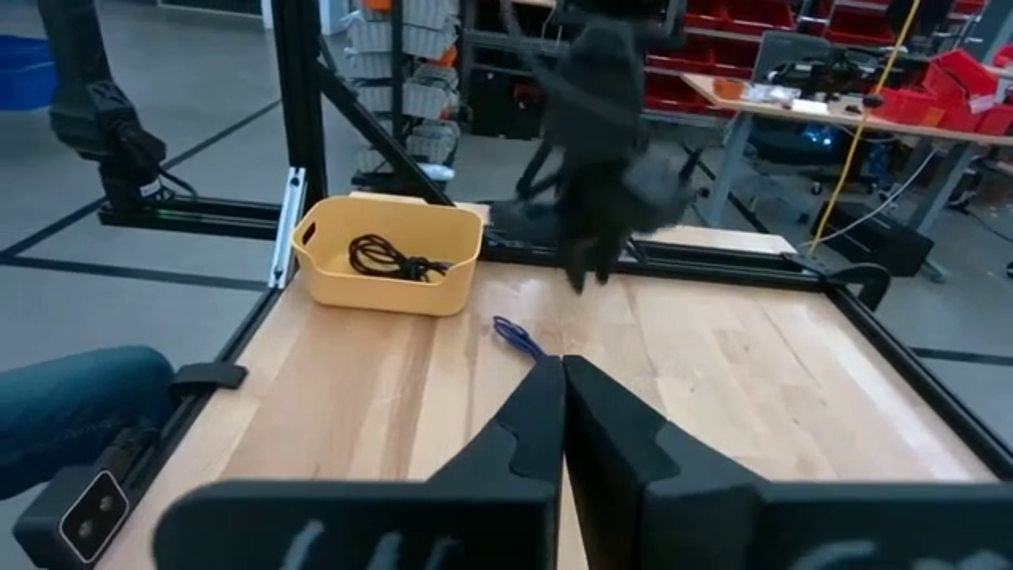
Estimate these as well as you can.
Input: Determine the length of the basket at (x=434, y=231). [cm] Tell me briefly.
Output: It's about 19.8 centimeters long.
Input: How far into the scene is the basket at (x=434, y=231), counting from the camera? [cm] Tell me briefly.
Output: It's roughly 62.2 centimeters from the lens.
